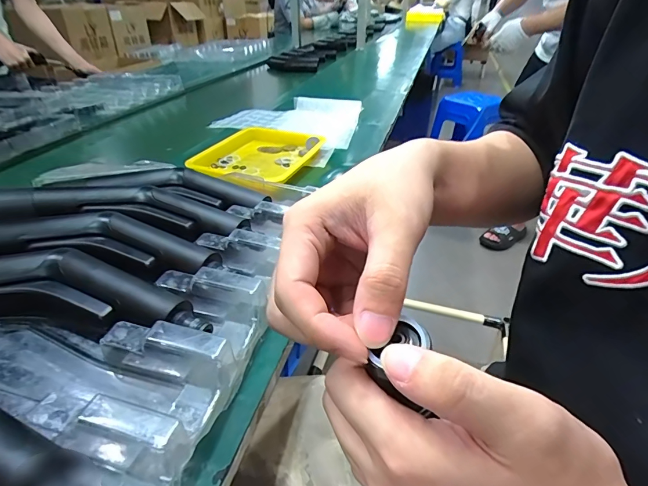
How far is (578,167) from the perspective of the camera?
22.9cm

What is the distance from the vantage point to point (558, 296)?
24.1 centimetres

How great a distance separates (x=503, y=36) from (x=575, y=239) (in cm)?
150.0

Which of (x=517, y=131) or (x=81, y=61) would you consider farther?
(x=81, y=61)

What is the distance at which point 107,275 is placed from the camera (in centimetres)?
25.7

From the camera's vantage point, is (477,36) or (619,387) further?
(477,36)

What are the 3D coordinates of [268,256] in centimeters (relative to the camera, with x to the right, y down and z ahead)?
(-4.7, 1.1, 32.2)

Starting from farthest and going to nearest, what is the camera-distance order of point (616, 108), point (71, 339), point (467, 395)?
point (71, 339)
point (616, 108)
point (467, 395)

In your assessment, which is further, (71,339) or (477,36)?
(477,36)

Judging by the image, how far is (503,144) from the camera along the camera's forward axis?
0.320 m

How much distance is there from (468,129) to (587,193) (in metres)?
1.972

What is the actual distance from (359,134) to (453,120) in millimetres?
1499

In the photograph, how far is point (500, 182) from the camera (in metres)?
0.297

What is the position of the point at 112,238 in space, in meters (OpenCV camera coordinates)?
(-0.164, -0.003, 0.295)

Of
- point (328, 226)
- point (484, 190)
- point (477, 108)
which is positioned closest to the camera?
point (328, 226)

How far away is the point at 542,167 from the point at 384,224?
226 mm

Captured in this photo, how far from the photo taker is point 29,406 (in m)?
0.210

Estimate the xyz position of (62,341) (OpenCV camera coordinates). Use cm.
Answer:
(-16.9, 6.4, 24.6)

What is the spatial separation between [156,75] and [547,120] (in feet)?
3.512

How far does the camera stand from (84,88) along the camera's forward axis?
39.76 inches

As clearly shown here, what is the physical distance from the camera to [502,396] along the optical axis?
0.128 m

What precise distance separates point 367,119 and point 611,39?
0.702m

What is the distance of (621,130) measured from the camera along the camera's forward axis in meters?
0.210
